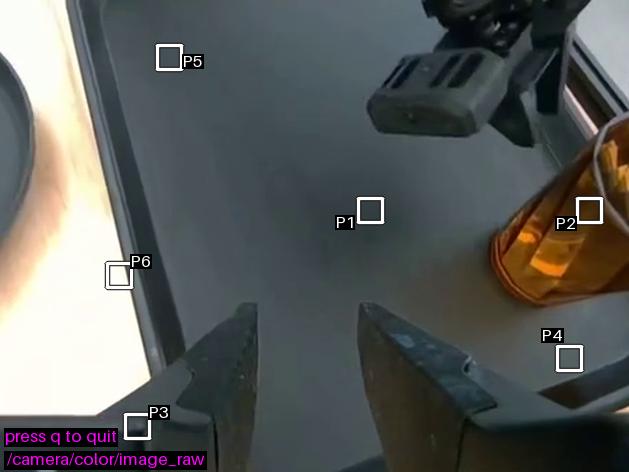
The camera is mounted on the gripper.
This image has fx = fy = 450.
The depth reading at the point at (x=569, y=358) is 31.3 centimetres.
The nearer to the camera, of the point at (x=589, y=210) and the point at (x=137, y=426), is the point at (x=137, y=426).
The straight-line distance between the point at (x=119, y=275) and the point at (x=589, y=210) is 27.2 centimetres.
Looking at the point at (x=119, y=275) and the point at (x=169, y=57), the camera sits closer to the point at (x=119, y=275).
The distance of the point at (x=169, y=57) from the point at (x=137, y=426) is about 37.1 centimetres.
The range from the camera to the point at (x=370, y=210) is 33.0 centimetres.
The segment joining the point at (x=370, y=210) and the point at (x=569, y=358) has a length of 16.4 centimetres.
